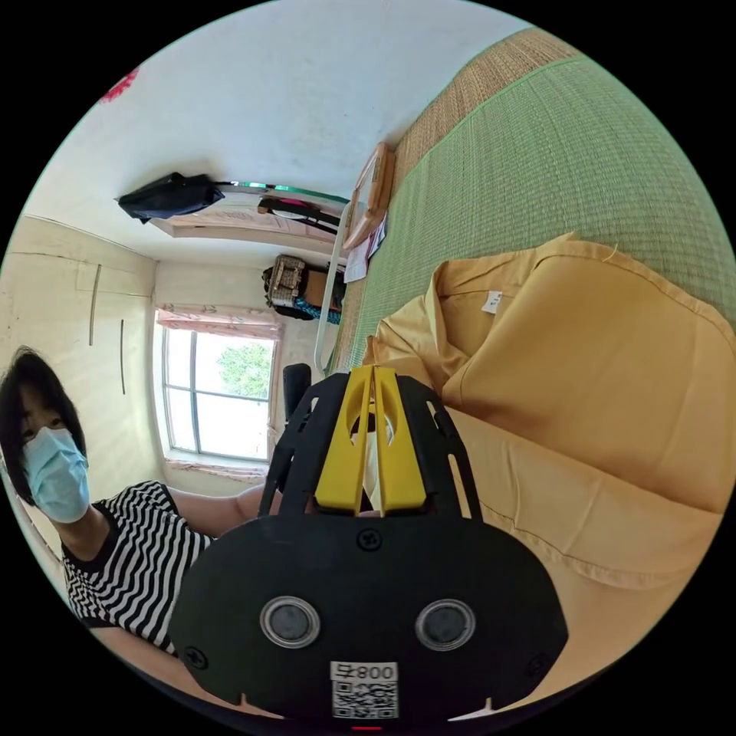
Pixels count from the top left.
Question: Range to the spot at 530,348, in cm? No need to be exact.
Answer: Approx. 13 centimetres.

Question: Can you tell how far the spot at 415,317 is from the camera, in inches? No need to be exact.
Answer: Approx. 13 inches.

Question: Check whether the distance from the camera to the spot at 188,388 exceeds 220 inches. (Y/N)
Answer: N.

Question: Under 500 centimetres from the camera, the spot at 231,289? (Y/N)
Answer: Y.

